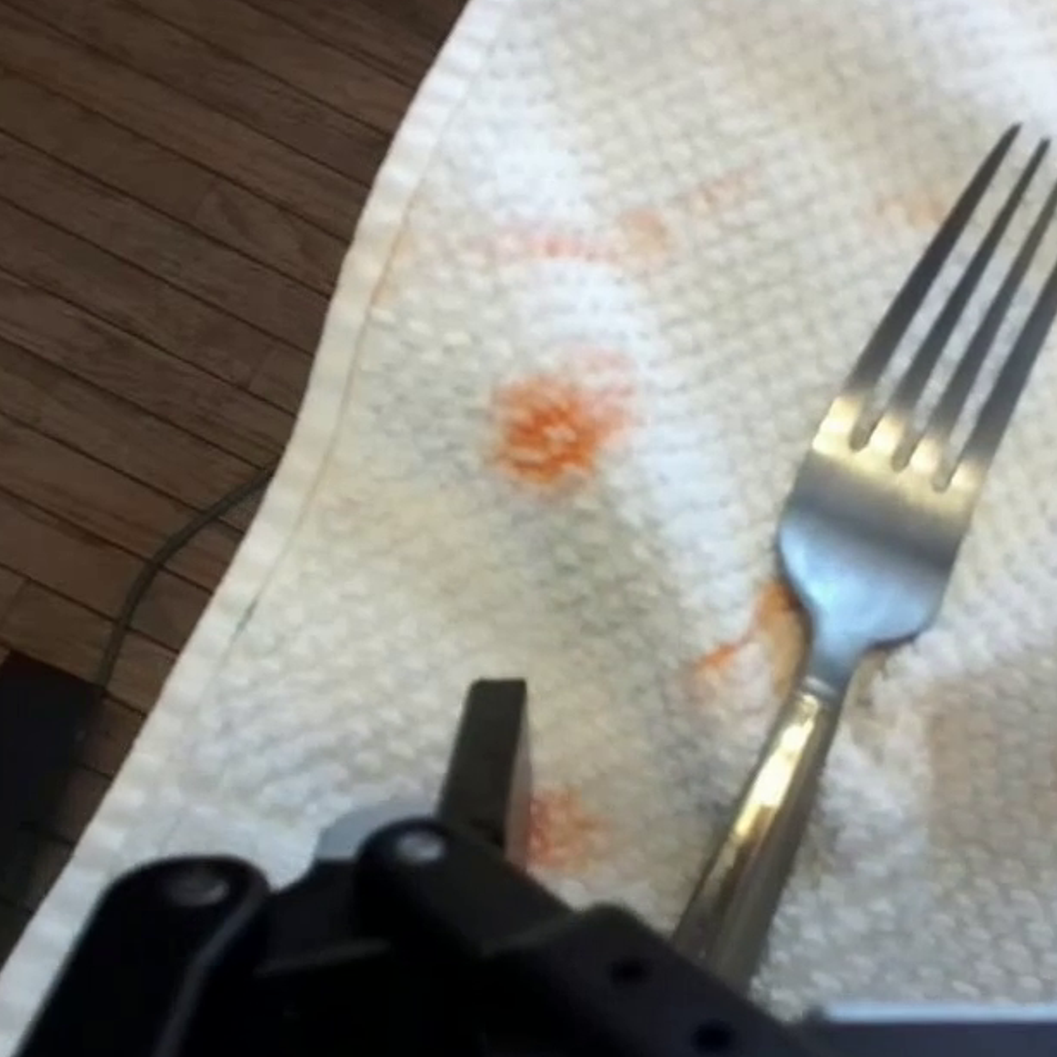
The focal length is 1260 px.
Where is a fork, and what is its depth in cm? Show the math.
Position in the image: (880, 503)
Opposite edges: (782, 518), (945, 584)
Apparent size = sqrt((945 - 782)^2 + (584 - 518)^2) = 176 px
Actual size ≈ 2.6 cm
Depth = focal length * actual size / apparent size = 1260 * 2.6 / 176 = 18.6 cm
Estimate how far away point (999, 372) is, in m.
0.20
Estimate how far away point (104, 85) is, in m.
1.19
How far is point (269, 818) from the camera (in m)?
0.17
